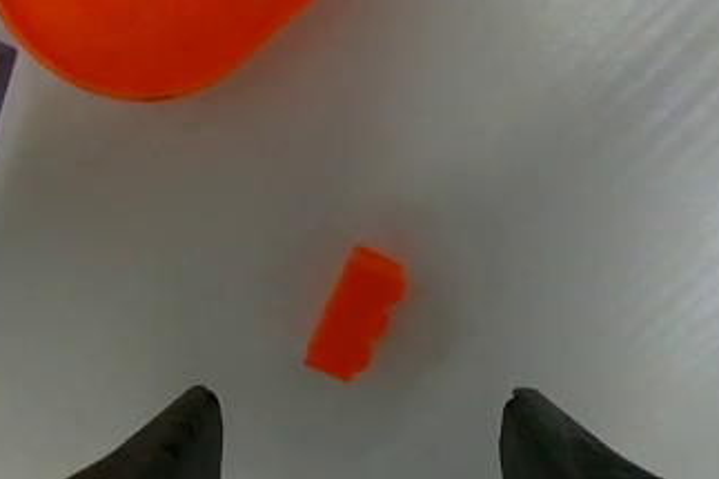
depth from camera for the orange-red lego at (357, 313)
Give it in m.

0.163 m

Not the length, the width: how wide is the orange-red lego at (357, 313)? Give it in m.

0.013 m

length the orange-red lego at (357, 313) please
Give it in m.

0.026 m

